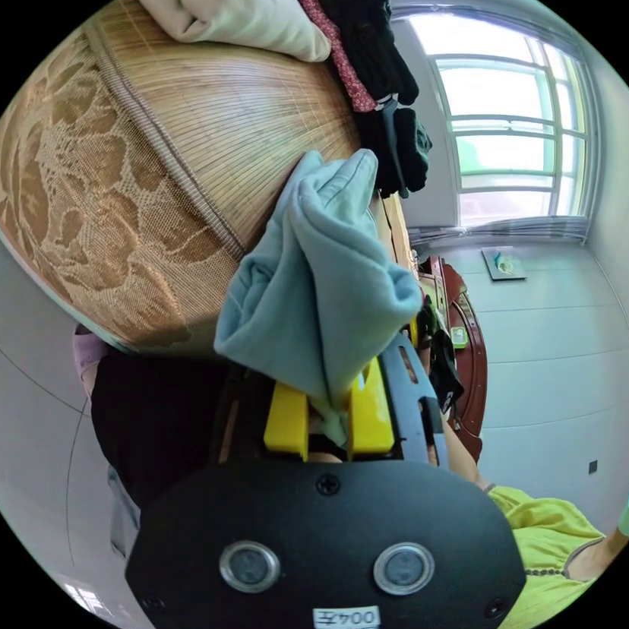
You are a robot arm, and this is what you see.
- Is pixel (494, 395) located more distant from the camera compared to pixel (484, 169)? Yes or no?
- No
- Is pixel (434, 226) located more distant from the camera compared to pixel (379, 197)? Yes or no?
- Yes
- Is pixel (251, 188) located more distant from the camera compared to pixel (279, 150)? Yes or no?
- No
